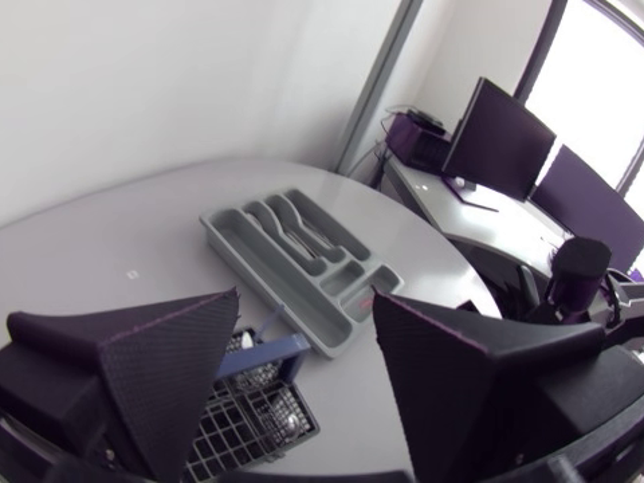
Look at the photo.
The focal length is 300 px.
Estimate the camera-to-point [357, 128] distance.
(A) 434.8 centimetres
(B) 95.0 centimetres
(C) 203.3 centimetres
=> B
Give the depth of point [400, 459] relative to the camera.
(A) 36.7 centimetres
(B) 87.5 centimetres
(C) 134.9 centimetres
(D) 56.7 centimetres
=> A
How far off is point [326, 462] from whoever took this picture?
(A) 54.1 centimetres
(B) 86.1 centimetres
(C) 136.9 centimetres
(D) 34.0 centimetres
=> D
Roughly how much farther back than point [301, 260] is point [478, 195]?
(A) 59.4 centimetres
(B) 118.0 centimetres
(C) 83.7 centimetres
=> C
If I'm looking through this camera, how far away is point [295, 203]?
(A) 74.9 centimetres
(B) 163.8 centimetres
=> A
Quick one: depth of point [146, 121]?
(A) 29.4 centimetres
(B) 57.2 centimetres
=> B
